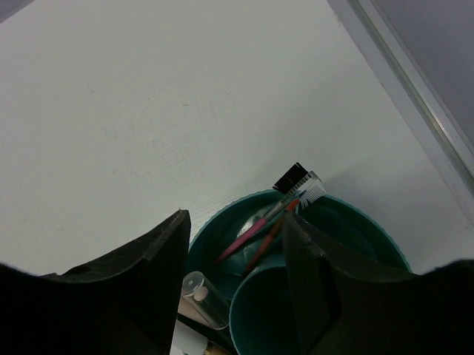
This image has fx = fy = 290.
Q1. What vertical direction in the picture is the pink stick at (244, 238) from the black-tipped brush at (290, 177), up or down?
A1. down

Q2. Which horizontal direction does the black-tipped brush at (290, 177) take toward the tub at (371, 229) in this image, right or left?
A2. right

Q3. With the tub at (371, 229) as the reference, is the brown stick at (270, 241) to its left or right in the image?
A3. left

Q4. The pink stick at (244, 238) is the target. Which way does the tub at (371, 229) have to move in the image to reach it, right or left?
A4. left

